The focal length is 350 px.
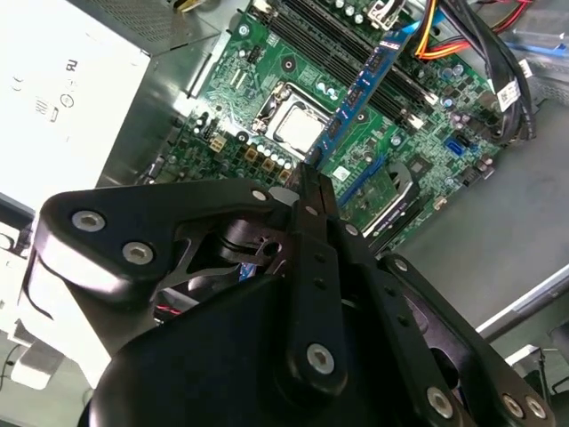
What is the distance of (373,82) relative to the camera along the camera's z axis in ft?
0.556

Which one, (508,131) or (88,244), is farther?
(508,131)

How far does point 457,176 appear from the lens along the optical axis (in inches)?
12.66

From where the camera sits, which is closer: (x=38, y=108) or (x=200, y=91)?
(x=38, y=108)

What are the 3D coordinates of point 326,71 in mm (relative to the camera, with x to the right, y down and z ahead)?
(35, -112, 282)

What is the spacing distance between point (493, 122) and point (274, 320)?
11.77 inches

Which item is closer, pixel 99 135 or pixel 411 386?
pixel 411 386

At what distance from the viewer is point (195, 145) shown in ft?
1.062

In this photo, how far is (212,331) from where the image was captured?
0.220ft

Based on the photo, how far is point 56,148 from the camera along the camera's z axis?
17.8 cm

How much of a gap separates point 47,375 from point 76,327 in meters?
0.300

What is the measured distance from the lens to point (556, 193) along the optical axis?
24.3cm

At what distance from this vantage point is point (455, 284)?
0.279 meters

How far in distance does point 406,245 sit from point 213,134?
0.220 m

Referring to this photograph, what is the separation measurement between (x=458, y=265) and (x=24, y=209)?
30.7cm

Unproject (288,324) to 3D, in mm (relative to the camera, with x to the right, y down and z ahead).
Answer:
(1, 22, 69)

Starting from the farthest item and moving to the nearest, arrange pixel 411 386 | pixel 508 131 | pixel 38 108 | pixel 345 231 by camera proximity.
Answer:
1. pixel 508 131
2. pixel 38 108
3. pixel 345 231
4. pixel 411 386

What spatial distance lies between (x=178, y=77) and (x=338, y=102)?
5.24 inches

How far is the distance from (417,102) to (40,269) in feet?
0.912

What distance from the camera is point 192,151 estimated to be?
1.072 ft

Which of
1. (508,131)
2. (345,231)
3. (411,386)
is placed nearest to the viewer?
(411,386)

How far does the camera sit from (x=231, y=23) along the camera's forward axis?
0.279 meters

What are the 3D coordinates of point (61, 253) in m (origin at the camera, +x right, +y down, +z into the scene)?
(-0.043, 0.008, 0.068)
